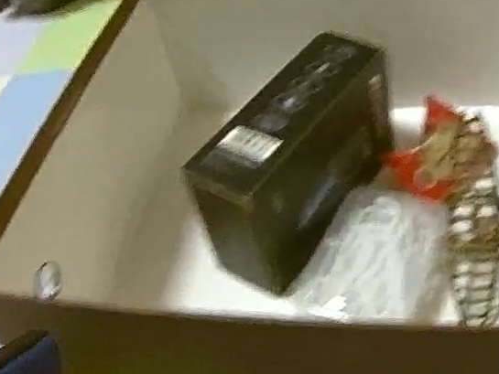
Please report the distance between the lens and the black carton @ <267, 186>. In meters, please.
Estimated at 0.322 meters.
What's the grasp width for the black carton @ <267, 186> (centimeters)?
About 7.4 centimeters across.
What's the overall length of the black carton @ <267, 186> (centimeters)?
14.0 centimeters or so.
